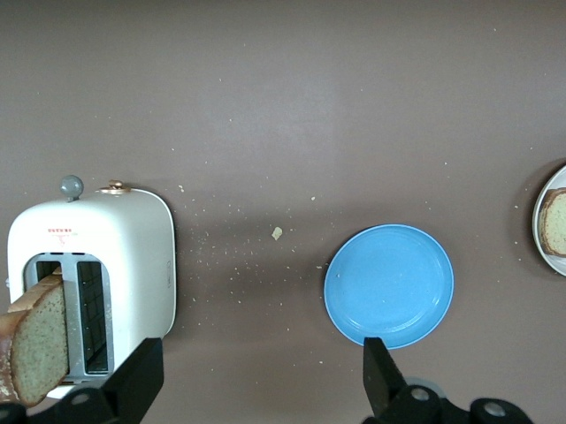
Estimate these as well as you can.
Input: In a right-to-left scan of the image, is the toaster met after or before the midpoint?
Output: after
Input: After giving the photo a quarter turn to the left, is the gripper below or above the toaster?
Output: above
